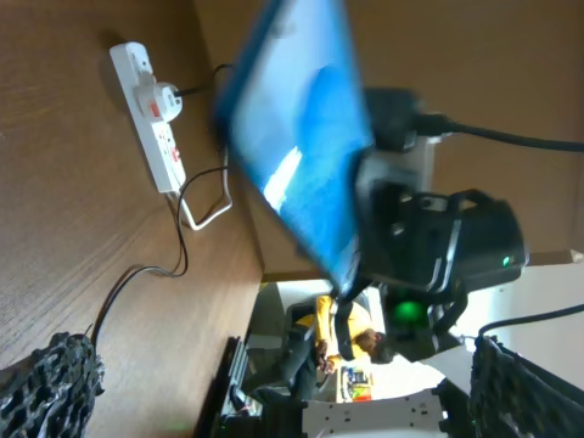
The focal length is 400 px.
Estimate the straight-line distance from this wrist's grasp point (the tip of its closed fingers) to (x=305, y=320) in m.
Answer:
2.716

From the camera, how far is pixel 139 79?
526mm

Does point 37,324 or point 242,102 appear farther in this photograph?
point 37,324

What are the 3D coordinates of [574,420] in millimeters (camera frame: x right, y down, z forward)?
(47, 33, 64)

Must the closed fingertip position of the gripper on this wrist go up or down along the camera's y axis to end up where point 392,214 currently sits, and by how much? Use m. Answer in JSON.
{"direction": "up", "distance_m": 0.036}

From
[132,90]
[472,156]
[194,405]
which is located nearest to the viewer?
[132,90]

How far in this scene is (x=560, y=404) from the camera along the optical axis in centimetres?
6.7

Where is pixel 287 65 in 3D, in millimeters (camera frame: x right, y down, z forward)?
(-1, -46, 119)

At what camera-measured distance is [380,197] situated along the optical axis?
0.760 ft

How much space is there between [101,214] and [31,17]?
0.207m

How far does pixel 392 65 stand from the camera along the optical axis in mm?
815

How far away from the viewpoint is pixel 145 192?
547 mm

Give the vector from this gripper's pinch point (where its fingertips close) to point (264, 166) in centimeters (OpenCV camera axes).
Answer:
(-0.7, -5.0, 2.4)

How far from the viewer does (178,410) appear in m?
0.547

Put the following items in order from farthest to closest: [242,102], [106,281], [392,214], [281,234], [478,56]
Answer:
[281,234] > [478,56] > [106,281] > [392,214] > [242,102]

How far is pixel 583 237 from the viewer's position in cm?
91.2

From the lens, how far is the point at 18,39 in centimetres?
36.7

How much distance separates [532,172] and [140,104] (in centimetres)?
80.6

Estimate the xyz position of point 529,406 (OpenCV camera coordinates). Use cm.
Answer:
(4.6, 3.7, 7.6)

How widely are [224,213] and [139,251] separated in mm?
336

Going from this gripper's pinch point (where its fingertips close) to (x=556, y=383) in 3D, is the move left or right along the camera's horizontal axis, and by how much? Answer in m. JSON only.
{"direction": "right", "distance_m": 0.050}

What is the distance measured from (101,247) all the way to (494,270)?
0.393m

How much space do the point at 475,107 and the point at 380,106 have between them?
655 mm

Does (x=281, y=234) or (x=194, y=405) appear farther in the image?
(x=281, y=234)

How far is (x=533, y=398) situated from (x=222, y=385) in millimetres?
687

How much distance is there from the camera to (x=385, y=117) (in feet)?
0.891

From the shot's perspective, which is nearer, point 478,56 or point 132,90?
point 132,90
